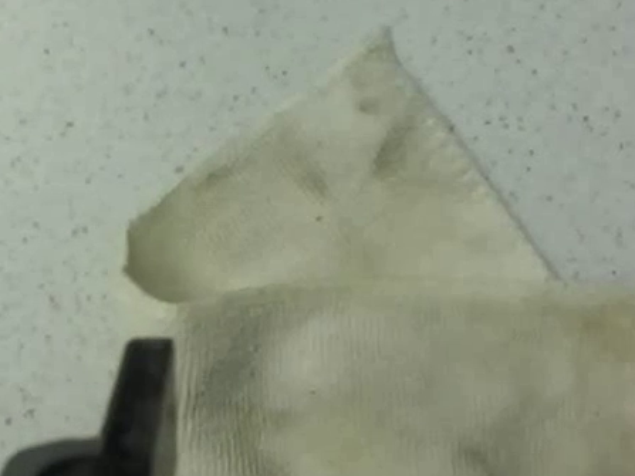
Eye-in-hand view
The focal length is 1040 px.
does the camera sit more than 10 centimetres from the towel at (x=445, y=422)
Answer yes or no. yes
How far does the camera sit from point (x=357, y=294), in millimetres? Close to 295 millimetres.
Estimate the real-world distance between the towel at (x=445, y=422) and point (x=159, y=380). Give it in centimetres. Around 16.7 centimetres.
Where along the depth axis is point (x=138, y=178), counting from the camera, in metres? It's about 0.303 metres away.
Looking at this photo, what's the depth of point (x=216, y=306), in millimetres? Estimated at 291 millimetres.
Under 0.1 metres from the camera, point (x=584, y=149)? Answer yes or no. no
